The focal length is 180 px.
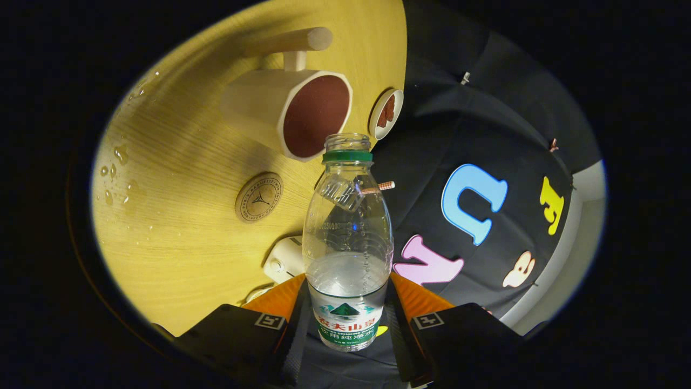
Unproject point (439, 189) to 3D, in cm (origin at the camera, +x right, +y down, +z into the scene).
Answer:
(35.4, -5.4, 64.9)

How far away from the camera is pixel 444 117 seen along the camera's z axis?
0.675 meters

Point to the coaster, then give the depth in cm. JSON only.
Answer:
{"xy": [259, 197], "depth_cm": 24.3}

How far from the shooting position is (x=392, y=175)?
0.689 metres

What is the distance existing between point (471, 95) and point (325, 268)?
1.076 m

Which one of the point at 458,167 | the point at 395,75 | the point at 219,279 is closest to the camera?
the point at 219,279

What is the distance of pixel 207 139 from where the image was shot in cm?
12.1

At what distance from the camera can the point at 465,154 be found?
2.096 feet

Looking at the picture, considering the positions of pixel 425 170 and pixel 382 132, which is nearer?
pixel 382 132

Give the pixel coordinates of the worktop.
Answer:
(177, 243)

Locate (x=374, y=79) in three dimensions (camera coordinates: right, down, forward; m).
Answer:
(0.058, -0.349, 0.338)

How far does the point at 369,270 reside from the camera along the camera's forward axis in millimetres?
97

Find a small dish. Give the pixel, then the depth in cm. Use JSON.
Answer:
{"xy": [386, 113], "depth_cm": 48.7}

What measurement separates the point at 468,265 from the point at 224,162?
0.858m

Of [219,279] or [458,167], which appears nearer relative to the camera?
[219,279]

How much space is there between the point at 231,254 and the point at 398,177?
631mm

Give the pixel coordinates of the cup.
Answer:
[291, 110]

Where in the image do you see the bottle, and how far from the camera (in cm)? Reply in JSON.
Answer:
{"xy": [346, 237], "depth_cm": 9.6}

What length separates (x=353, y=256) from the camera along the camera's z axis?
9.6 centimetres

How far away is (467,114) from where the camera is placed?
64.8 cm

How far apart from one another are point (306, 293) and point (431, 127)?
840 millimetres

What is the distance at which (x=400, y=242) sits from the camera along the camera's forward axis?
2.150 ft
